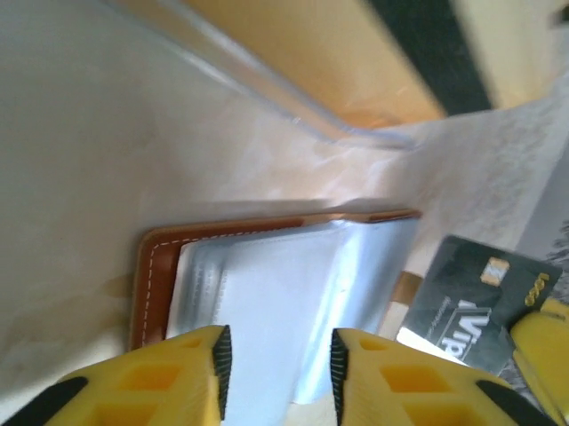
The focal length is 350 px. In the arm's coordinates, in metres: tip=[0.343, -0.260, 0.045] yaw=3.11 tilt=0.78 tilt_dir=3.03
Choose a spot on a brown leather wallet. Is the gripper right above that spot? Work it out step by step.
Brown leather wallet: pixel (161, 244)
Going straight down, the gripper lands at: (241, 311)
Offset right in the image ≈ -0.017 m
Offset up in the image ≈ 0.027 m
Image right, in the arm's axes = (cos(yaw), sin(yaw)) = (cos(3.11), sin(3.11)) = (-1.000, 0.032)
Image up, in the arm's axes = (-sin(yaw), cos(yaw)) = (-0.032, -1.000)
Move = offset right × image right + offset up × image up = -0.017 × (-1.000, 0.032) + 0.027 × (-0.032, -1.000) = (0.016, -0.028) m
Target = tip + move = (0.343, -0.260) + (0.016, -0.028) = (0.359, -0.288) m
Length of the move = √(0.016² + (-0.028)²) = 0.032 m
Lined up (within 0.02 m)? 0.032 ≥ 0.02, so no
